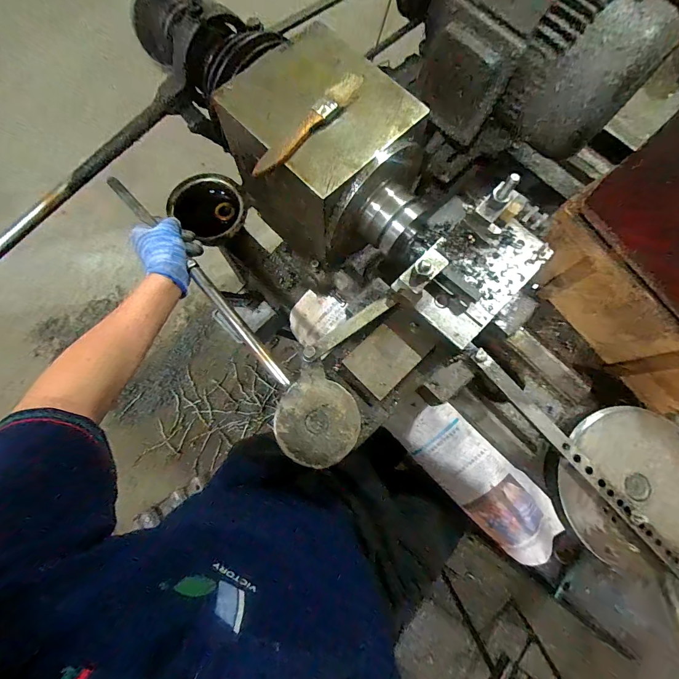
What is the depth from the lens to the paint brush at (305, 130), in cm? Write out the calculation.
Edges: (254, 177), (360, 76)
Physical size across the line of sight ≈ 14.6 cm
Apparent size = √((360 − 254)² + (177 − 76)²) = 146 px
Focal length ≈ 350 px
Depth = focal length × physical size / apparent size = 350 × 14.6 / 146 = 35.0 cm
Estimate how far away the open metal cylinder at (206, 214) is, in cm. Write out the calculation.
Edges: (180, 182), (239, 229)
Physical size across the line of sight ≈ 13.3 cm
Apparent size = √((239 − 180)² + (229 − 182)²) = 75 px
Depth = focal length × physical size / apparent size = 350 × 13.3 / 75 = 62.1 cm
